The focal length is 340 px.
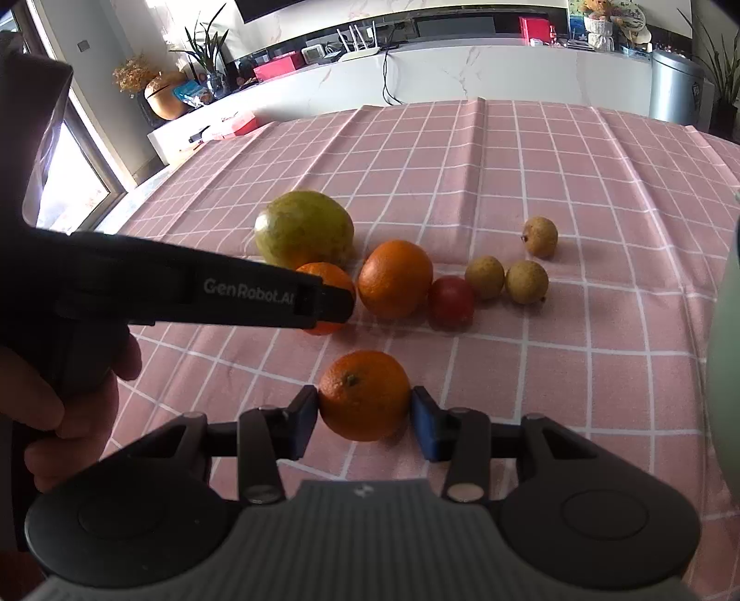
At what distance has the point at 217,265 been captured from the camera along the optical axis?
85 millimetres

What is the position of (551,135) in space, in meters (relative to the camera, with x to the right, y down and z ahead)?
(0.205, -0.193, 0.304)

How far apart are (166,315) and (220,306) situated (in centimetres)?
1.6

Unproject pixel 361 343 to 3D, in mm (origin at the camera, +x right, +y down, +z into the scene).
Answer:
(-2, 19, 204)

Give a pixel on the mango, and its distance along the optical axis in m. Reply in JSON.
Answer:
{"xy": [304, 230], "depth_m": 0.208}

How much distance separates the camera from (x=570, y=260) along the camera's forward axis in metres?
0.20

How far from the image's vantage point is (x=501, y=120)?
0.35 meters

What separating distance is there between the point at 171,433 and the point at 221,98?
2.18 m

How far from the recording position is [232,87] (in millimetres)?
1682

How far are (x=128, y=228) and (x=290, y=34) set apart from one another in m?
1.70

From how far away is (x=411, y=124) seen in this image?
385 mm

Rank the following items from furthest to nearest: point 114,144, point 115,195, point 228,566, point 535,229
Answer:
point 115,195 > point 114,144 > point 535,229 > point 228,566

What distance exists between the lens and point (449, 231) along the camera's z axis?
0.24 metres

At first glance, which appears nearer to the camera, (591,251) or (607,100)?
(591,251)

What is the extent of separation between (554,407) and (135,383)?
29.5cm

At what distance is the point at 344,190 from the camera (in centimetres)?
31.8

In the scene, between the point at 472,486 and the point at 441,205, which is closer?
the point at 472,486

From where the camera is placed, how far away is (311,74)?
55.02 inches
